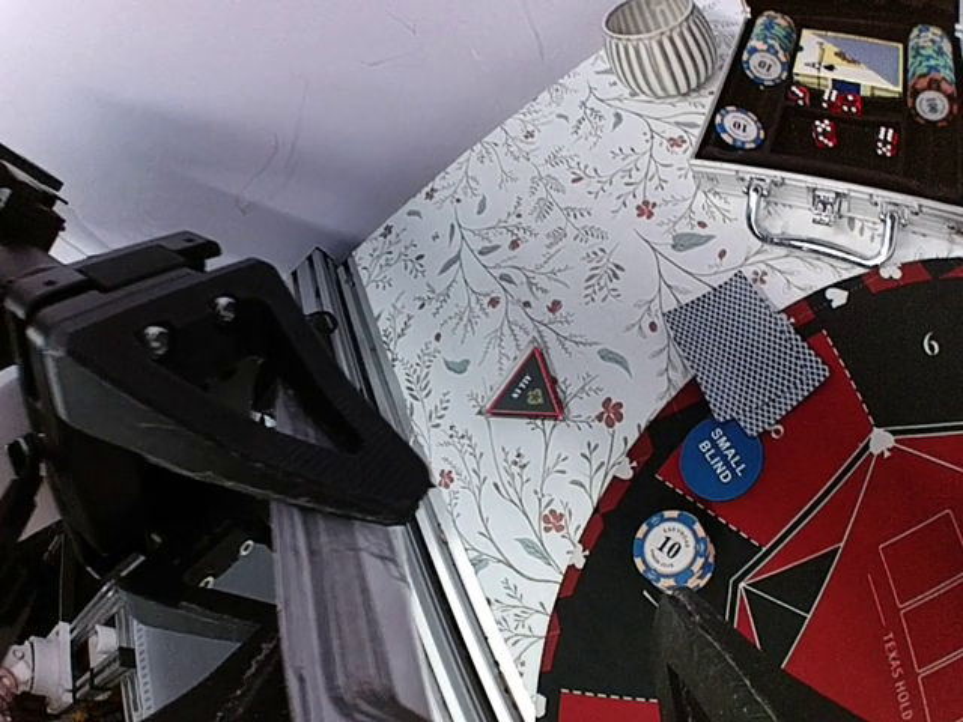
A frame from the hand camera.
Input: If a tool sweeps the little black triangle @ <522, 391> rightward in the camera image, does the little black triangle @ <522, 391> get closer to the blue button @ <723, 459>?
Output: yes
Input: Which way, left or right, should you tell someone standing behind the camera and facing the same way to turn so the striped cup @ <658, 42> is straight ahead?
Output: right
